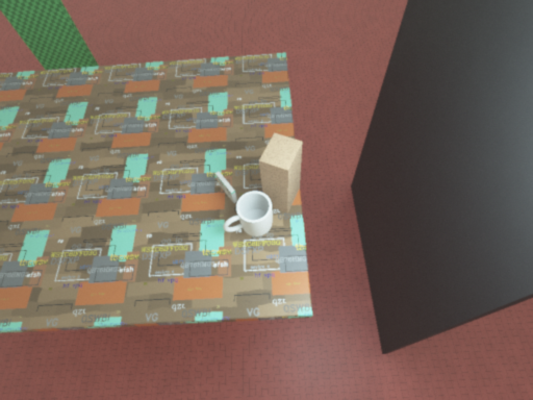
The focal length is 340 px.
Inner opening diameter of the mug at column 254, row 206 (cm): 6.4 cm
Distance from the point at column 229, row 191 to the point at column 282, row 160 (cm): 17.7 cm
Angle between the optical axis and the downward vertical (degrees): 29 degrees
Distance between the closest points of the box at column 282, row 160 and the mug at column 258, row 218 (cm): 1.1 cm
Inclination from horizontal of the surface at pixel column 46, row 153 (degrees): 0 degrees
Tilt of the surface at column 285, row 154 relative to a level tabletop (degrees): 0 degrees
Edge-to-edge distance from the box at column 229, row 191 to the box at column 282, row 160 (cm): 6.4 cm
